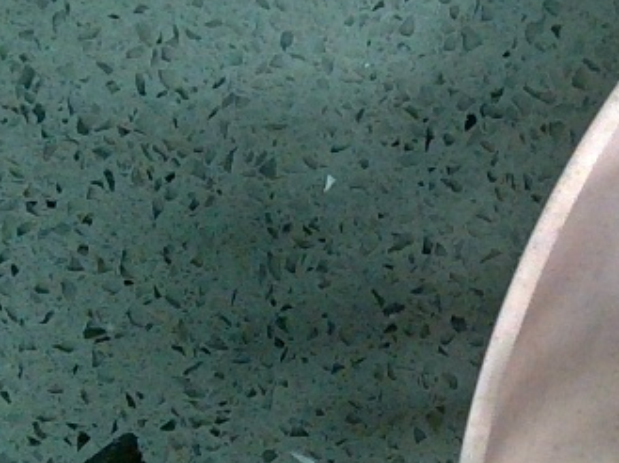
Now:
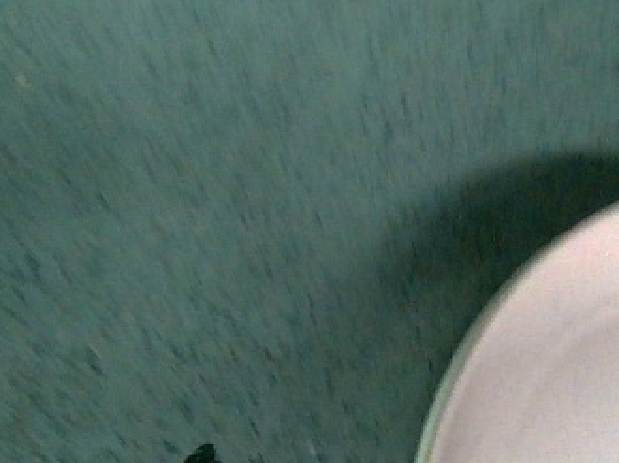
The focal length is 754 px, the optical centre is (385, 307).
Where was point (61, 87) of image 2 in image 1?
out of view
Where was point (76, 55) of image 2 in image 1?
out of view
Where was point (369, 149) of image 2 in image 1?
out of view
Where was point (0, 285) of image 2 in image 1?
out of view
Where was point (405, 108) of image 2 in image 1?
out of view
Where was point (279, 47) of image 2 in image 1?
out of view
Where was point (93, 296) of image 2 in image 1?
out of view
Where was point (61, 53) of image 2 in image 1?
out of view
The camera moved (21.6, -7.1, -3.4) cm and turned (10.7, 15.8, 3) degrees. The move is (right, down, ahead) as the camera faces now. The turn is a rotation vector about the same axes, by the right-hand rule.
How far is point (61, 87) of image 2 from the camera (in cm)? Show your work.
In image 1: out of view, so can't triangulate
Depth by eye ≈ 22.2 cm
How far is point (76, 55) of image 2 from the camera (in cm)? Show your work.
In image 1: out of view, so can't triangulate
Depth by eye ≈ 22.5 cm
